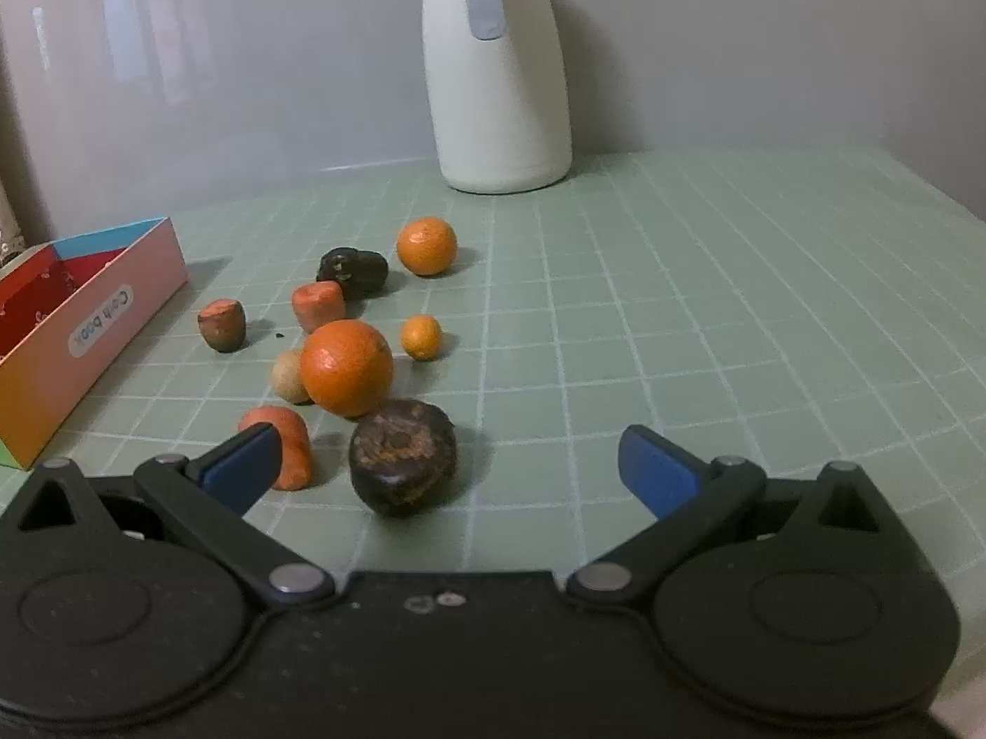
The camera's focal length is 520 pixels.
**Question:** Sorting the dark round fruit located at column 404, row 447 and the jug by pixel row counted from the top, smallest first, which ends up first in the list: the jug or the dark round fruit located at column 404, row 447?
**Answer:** the jug

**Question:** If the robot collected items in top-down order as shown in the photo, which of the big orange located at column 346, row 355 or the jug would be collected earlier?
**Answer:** the jug

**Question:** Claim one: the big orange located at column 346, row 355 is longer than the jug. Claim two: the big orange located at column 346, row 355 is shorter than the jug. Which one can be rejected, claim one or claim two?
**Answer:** claim one

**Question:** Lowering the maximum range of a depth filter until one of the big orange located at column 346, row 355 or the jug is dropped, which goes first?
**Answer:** the jug

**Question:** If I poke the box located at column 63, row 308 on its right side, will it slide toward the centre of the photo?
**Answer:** no

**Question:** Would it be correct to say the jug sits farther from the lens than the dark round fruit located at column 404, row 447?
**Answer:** yes

